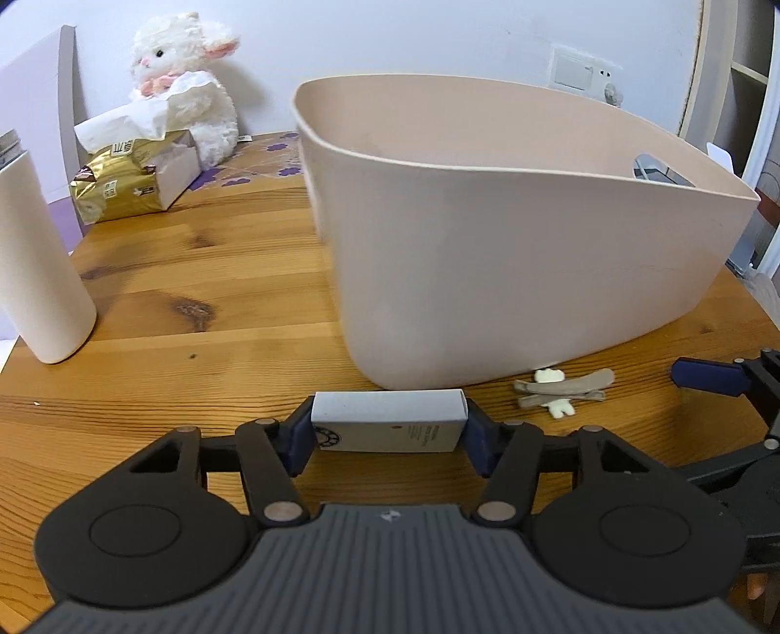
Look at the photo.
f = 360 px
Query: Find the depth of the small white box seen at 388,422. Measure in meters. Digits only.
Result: 0.125
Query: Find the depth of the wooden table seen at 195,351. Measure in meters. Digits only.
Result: 0.187
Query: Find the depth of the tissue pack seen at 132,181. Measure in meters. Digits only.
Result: 0.281
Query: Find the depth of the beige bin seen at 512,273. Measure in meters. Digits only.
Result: 0.113
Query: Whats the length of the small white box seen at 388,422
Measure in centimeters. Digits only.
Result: 5.5
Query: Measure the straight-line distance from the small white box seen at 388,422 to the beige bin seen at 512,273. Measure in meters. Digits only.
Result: 0.066
